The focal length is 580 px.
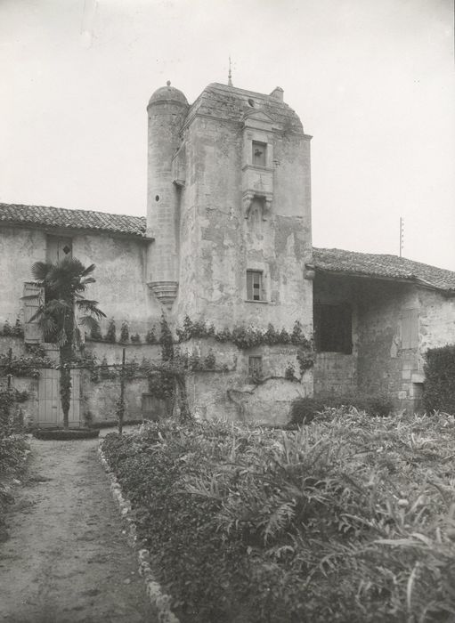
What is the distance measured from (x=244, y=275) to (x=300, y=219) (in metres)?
3.45

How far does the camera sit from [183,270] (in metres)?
22.0

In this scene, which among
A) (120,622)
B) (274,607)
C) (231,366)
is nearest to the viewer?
(274,607)

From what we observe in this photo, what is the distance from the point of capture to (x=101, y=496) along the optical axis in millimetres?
10797

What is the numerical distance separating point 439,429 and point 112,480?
6.97m

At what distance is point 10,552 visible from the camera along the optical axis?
26.0 feet

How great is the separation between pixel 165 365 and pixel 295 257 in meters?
6.49

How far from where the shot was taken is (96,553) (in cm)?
794

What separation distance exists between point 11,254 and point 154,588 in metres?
17.1

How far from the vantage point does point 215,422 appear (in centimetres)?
1320

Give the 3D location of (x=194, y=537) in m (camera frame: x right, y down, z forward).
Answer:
(-0.38, 2.60, 6.64)

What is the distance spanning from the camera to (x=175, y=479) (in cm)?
902

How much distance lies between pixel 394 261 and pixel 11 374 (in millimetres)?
17155

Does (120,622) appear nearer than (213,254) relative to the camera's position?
Yes

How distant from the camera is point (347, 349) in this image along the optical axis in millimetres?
25578

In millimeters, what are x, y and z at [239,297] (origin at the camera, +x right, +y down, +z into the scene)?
(426, -508, 21250)

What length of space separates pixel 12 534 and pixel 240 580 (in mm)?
4610

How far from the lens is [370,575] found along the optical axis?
4.73 meters

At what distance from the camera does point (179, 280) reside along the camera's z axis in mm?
22422

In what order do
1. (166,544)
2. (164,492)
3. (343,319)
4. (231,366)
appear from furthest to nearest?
1. (343,319)
2. (231,366)
3. (164,492)
4. (166,544)

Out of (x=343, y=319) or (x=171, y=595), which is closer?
(x=171, y=595)

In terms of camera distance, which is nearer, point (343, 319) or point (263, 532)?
point (263, 532)

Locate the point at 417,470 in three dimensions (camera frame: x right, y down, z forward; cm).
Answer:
(259, 217, 787)
